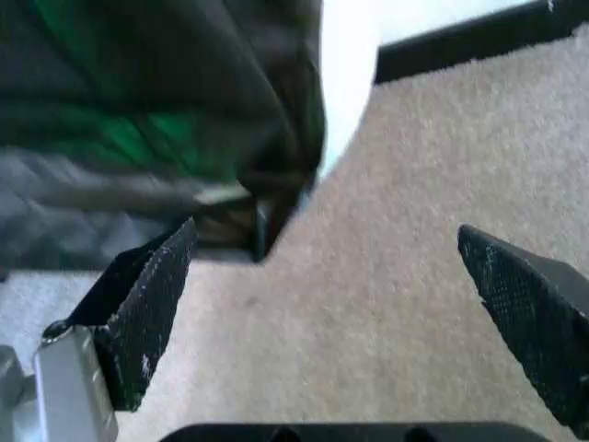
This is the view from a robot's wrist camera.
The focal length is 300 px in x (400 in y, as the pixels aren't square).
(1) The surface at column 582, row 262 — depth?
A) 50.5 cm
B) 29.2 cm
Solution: B) 29.2 cm
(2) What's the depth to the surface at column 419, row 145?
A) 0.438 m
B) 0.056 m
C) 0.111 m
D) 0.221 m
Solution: A) 0.438 m
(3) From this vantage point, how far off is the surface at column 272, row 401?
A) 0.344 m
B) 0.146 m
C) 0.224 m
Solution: A) 0.344 m
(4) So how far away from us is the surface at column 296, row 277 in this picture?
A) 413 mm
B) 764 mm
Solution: A) 413 mm
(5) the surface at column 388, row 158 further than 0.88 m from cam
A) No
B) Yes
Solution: A) No
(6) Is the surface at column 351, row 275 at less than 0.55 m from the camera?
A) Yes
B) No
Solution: A) Yes
